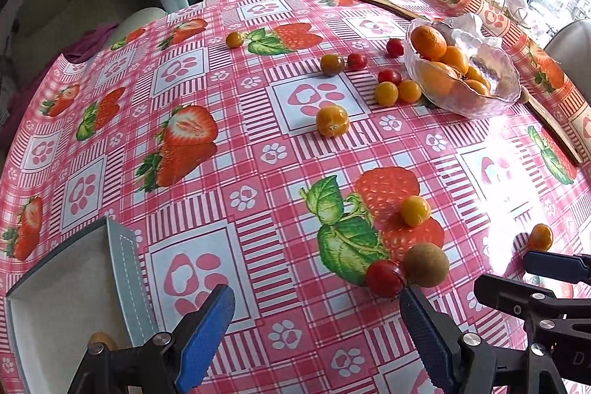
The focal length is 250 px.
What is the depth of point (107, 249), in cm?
14.6
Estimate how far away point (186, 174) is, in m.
0.17
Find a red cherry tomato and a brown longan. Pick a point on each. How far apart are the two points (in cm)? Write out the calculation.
Red cherry tomato: at (382, 278), depth ≈ 13.1 cm
Brown longan: at (425, 265), depth ≈ 13.0 cm
Offset across the image ≈ 2.6 cm
Depth offset = 13.1 - 13.0 = 0.1 cm
Straight-line distance = √(offset across the image² + depth offset²) = √(2.6² + 0.1²) = 2.6 cm
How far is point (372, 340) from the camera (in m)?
0.14
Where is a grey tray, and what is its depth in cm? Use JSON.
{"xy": [125, 267], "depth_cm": 12.6}
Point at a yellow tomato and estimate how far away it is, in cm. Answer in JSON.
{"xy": [415, 209], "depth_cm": 14.7}
